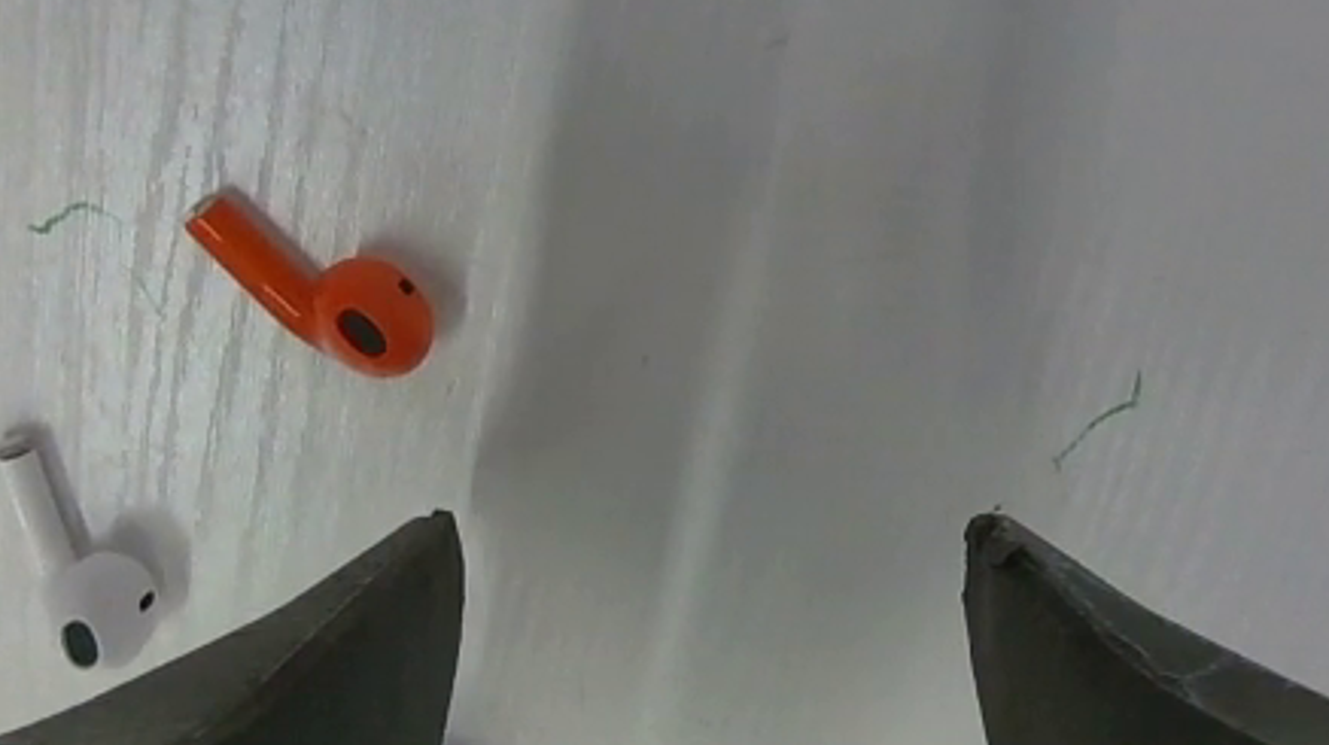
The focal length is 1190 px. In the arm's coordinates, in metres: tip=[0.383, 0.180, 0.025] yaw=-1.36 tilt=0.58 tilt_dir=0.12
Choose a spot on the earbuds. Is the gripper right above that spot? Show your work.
Earbuds: pixel (323, 290)
Where the gripper would land: (706, 494)
Gap right in the picture ≈ -0.045 m
Gap up in the picture ≈ 0.032 m
Picture right, in the arm's axes = (cos(yaw), sin(yaw)) = (cos(-1.36), sin(-1.36)) = (0.209, -0.978)
Picture up, in the arm's axes = (-sin(yaw), cos(yaw)) = (0.978, 0.209)
Move = gap right * picture right + gap up * picture up = -0.045 * (0.209, -0.978) + 0.032 * (0.978, 0.209) = (0.022, 0.051) m
New position = tip + move = (0.383, 0.180) + (0.022, 0.051) = (0.405, 0.231) m
Length of the move = sqrt(0.022^2 + 0.051^2) = 0.056 m
Lined up (within 0.02 m)? 0.056 >= 0.02, so no
